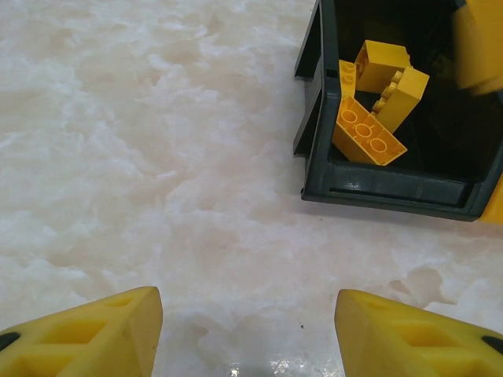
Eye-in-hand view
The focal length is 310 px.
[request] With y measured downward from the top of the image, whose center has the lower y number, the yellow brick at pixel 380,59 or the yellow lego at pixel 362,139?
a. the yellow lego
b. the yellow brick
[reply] b
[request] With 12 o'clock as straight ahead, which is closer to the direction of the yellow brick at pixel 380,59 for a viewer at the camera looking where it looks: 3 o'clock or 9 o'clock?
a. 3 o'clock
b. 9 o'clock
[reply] a
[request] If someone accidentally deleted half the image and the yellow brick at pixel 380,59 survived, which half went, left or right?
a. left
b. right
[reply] a
